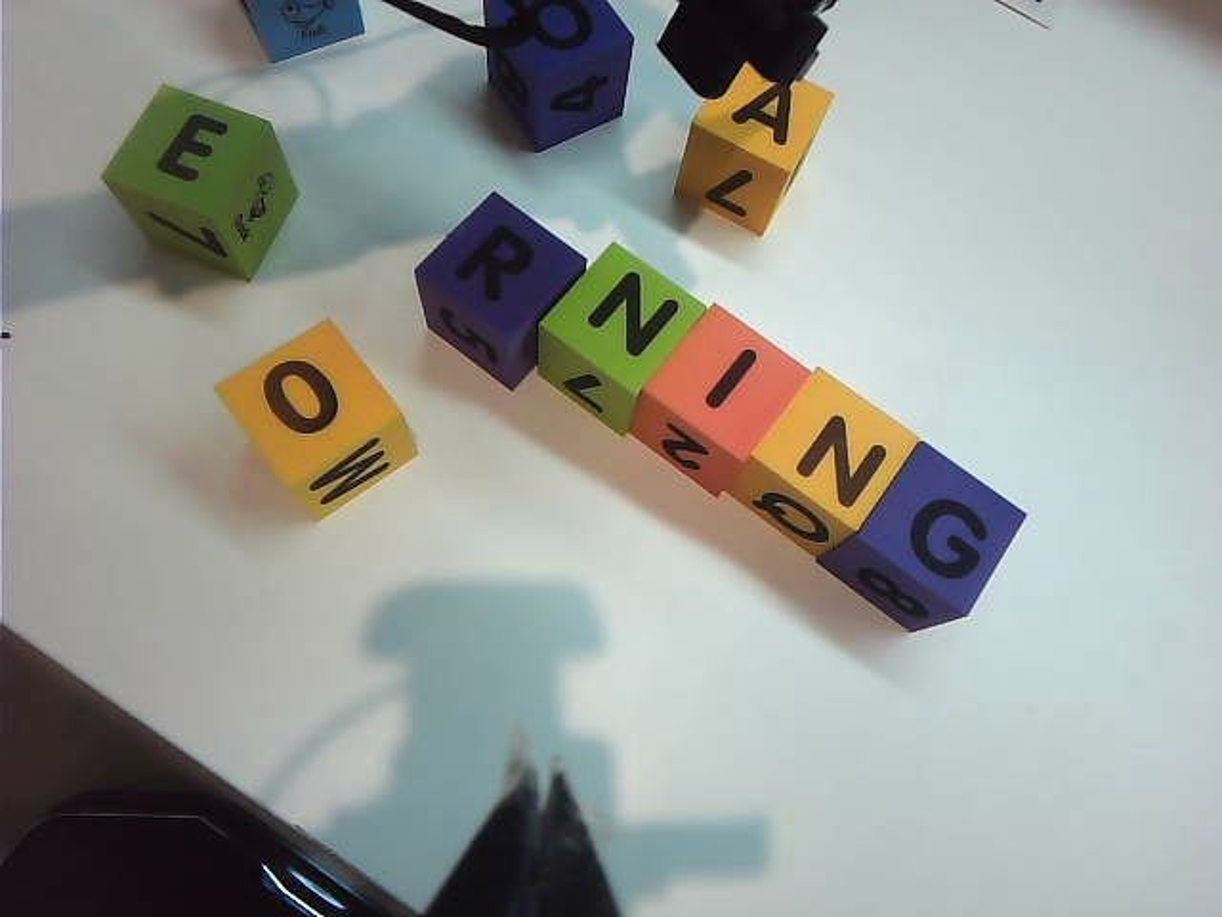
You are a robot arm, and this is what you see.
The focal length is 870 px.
Edge to edge, how wide is the purple block @ (923, 558)?
roughly 4.8 centimeters
At what distance from the camera does the purple block @ (923, 558) appear?
roughly 31.8 centimeters
distance the blue block @ (291, 27) and the purple block @ (923, 558)
roughly 37.6 centimeters
what is distance of the blue block @ (291, 27) to the camera
roughly 41.9 centimeters
